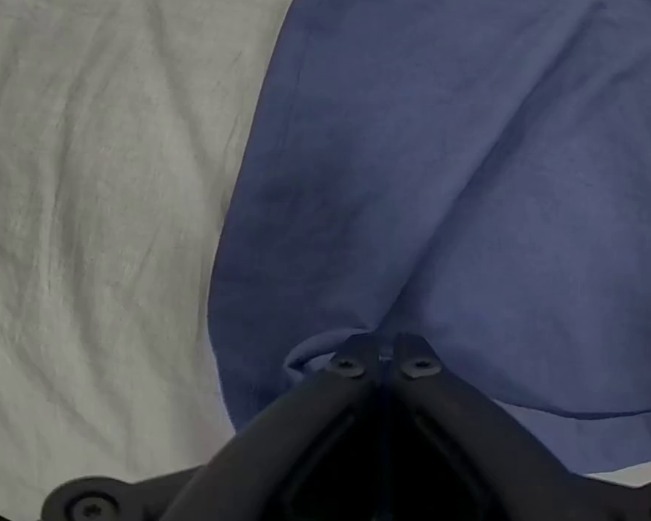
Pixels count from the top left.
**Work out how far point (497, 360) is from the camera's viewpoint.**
0.200 m

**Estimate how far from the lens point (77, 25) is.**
0.242 m

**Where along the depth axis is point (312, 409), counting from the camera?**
0.084 m

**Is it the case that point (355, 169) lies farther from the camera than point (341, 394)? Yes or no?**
Yes

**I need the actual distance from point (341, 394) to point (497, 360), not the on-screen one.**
0.140 m

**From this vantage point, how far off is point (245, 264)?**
0.203 m

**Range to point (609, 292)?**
0.214 m

